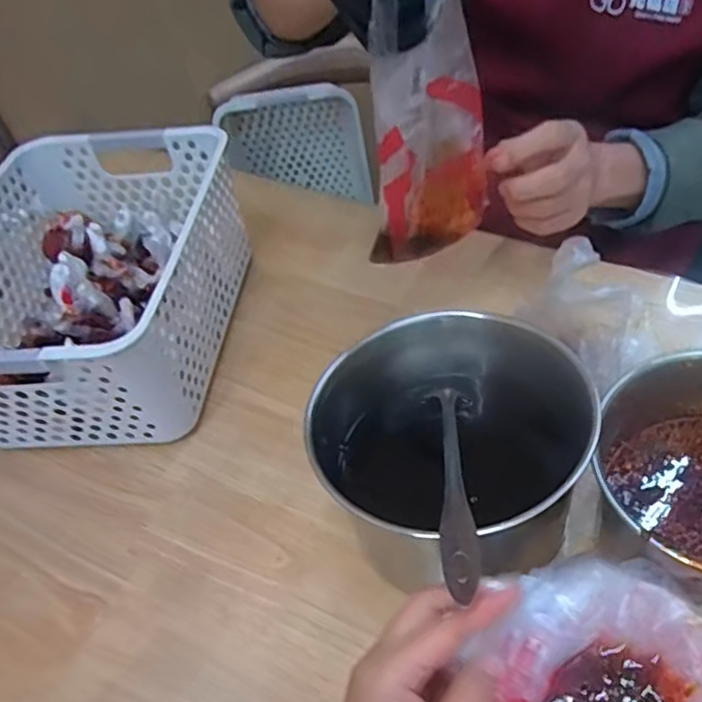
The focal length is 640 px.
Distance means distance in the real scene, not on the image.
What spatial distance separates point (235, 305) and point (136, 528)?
237 mm

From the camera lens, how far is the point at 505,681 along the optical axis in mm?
283

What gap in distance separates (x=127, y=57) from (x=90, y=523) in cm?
85.1

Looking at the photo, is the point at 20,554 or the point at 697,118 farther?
the point at 697,118

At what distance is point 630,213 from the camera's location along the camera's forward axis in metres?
0.659

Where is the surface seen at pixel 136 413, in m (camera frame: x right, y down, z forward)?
(-0.156, 0.053, 0.515)

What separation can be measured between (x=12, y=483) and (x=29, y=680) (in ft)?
0.559

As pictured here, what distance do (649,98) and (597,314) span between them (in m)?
0.424

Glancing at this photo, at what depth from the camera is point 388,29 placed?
45.1 centimetres

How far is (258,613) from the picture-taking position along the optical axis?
0.423m

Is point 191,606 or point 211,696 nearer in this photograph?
point 211,696

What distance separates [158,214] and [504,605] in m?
0.533

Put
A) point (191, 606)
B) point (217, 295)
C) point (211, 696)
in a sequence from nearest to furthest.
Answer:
point (211, 696) → point (191, 606) → point (217, 295)

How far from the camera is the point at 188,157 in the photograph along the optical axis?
2.216ft

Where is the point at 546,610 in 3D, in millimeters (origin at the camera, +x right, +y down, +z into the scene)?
(97, 129, 292)

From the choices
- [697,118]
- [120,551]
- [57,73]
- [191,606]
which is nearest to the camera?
[191,606]

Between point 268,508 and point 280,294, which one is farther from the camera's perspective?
point 280,294

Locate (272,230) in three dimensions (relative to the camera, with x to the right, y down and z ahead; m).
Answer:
(-0.076, -0.120, 0.740)

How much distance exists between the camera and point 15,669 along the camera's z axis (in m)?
0.431

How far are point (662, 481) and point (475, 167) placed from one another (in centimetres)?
26.8

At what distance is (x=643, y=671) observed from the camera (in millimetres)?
303

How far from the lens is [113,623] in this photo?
0.440m

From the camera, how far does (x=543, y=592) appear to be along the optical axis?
0.304m
